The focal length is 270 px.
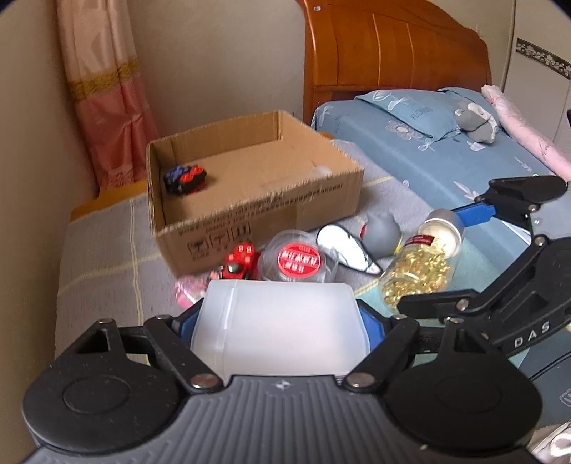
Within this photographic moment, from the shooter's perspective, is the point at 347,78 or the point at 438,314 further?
the point at 347,78

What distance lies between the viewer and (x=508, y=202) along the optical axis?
0.470 feet

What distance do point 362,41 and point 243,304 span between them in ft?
4.179

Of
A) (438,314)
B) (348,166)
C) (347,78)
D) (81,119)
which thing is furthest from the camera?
(347,78)

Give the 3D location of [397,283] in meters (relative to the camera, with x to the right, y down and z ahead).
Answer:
(0.081, 0.030, 0.174)

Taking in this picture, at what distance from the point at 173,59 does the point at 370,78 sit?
875 mm

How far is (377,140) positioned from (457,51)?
1.281 metres

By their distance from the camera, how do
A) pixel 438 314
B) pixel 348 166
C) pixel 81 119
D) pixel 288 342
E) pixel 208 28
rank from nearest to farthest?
pixel 288 342 < pixel 438 314 < pixel 348 166 < pixel 81 119 < pixel 208 28

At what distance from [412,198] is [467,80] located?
5.744 feet

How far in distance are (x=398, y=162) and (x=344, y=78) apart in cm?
54.2

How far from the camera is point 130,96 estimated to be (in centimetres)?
60.1

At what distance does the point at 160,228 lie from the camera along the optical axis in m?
0.268

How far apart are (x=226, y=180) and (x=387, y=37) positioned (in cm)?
120.6

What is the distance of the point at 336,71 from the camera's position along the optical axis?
0.953m

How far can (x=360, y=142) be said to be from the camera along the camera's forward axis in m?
0.862

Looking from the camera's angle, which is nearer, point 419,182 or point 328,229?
point 328,229

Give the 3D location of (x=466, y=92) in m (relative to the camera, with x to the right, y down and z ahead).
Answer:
(1.064, -0.850, 1.085)

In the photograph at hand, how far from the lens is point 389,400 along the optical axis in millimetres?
50

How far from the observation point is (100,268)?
290 mm

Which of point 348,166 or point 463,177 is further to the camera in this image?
point 463,177

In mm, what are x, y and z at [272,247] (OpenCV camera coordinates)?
(-11, 7, 270)

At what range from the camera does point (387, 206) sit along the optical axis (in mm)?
379

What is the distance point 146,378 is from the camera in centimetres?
5.6
